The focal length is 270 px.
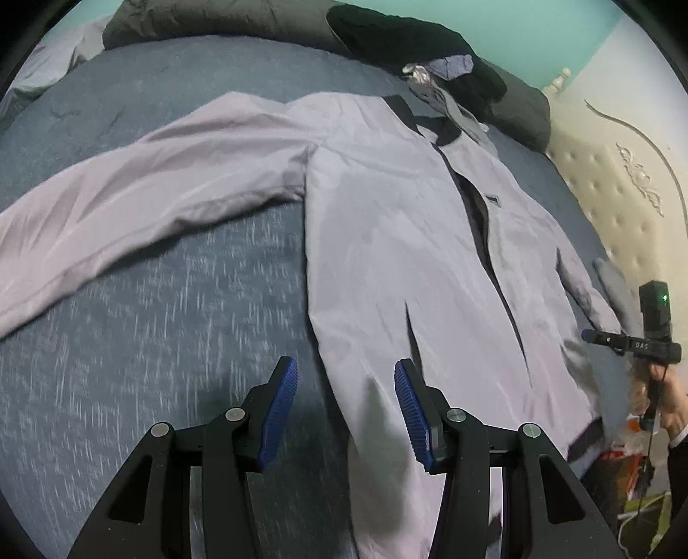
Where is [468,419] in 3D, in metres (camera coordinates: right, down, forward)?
(0.039, 0.041, 0.071)

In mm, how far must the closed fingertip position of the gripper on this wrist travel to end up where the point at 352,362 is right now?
28

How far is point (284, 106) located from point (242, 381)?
0.325 m

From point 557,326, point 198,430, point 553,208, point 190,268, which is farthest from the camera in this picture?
point 553,208

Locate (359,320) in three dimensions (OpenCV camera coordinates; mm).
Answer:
(10, 19, 178)

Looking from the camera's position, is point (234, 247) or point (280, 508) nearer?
point (280, 508)

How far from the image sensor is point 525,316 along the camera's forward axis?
276 mm

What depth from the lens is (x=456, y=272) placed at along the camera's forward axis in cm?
24.9

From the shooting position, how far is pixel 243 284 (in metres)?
0.182

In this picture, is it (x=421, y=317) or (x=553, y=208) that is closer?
(x=421, y=317)

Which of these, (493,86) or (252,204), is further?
(493,86)

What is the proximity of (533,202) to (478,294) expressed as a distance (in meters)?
0.381

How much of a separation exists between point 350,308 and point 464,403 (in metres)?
0.122

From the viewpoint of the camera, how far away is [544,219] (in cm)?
43.0

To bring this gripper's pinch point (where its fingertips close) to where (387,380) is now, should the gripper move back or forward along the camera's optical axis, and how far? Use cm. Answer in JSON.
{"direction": "forward", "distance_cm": 2.9}

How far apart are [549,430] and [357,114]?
0.488 metres

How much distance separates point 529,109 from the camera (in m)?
0.712

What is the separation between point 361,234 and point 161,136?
202 millimetres

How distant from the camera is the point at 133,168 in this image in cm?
14.3

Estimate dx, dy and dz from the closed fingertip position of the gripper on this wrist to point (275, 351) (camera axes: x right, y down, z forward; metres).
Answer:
(-0.046, 0.005, 0.039)

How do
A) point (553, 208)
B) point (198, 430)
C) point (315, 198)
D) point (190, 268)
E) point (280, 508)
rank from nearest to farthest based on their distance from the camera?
point (198, 430) < point (280, 508) < point (190, 268) < point (315, 198) < point (553, 208)

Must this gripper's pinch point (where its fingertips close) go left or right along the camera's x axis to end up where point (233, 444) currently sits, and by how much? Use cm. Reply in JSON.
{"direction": "left", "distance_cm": 3.1}

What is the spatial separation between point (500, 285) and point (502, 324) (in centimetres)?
5.8

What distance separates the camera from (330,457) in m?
0.148

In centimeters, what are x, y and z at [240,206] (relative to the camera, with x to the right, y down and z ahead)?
(-8.1, -6.6, 18.7)

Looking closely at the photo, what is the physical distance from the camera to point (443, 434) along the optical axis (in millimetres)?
70

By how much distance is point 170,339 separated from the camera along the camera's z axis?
0.474 feet
